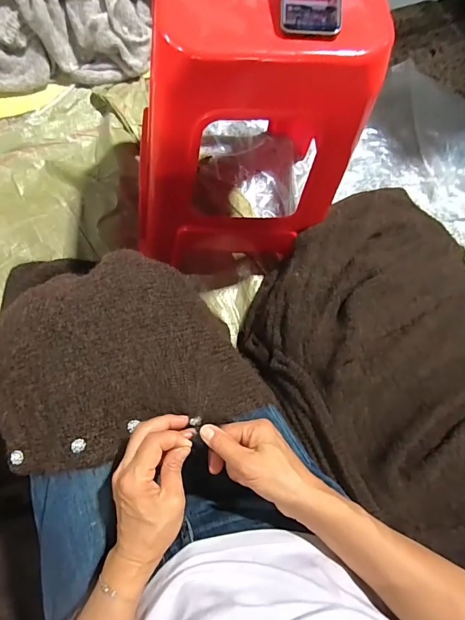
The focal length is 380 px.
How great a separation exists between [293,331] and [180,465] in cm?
43.4

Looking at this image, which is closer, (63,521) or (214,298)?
(63,521)

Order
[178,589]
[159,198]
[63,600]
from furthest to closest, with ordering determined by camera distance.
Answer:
[159,198]
[63,600]
[178,589]

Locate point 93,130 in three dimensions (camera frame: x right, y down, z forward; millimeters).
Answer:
(-377, -481, 1008)

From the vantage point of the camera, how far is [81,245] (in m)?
0.893

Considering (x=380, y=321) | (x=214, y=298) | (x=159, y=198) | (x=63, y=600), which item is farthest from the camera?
(x=214, y=298)

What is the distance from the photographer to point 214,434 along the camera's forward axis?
390 mm

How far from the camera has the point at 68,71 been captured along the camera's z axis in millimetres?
1025

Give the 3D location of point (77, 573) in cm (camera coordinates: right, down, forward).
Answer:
(-15.9, 26.9, 36.6)

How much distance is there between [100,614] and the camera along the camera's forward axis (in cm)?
30.8

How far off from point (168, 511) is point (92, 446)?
10.9cm

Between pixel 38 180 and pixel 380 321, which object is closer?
pixel 380 321

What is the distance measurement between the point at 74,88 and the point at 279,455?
112.7 cm

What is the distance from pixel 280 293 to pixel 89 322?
1.486 feet

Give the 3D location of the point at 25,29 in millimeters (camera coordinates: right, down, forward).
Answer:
(-545, -732, 971)

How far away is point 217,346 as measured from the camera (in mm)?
454

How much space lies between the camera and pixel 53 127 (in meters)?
0.991

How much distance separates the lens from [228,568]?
33.3 centimetres

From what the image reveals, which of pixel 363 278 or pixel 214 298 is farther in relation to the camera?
pixel 214 298

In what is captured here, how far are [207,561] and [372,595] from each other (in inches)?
6.02

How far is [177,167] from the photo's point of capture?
2.063ft

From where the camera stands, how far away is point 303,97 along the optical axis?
0.547m

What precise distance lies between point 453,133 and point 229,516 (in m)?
1.151
